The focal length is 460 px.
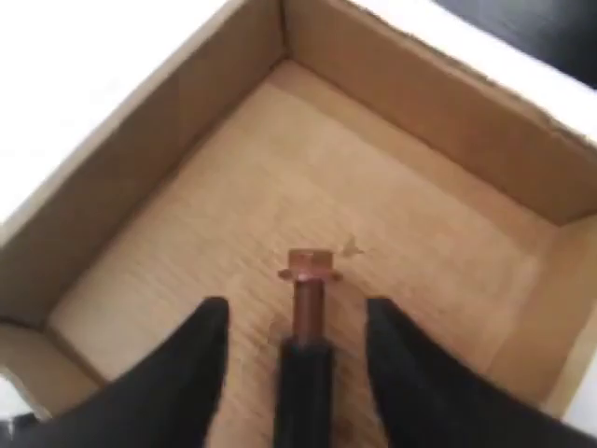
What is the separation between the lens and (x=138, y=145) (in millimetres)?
163

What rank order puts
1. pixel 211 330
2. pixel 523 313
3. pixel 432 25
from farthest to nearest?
pixel 432 25, pixel 523 313, pixel 211 330

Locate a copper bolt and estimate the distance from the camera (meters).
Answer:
[309,280], 0.154 meters

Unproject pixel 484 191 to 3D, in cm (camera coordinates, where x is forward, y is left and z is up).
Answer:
(18.1, -7.3, 0.4)

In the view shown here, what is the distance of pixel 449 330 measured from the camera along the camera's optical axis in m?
0.164

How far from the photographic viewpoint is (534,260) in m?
0.169

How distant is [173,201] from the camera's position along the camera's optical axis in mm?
182

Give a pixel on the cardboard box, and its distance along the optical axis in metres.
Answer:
(420, 102), 0.170 metres

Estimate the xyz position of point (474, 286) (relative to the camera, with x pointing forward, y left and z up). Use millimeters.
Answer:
(170, -65, -31)

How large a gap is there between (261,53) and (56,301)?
0.125 meters

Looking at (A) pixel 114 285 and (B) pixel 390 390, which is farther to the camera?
(A) pixel 114 285

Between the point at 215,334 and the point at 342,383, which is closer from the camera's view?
the point at 215,334

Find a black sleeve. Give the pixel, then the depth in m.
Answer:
[303, 391], 0.140 m

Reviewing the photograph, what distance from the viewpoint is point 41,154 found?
0.191 metres

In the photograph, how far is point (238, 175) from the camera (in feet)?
0.611

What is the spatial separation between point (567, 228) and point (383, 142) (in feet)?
0.241

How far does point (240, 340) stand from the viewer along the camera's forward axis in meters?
0.163

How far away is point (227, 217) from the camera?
0.590ft

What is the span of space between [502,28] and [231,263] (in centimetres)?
16.7

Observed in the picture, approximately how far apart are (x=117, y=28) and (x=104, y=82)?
0.030 metres
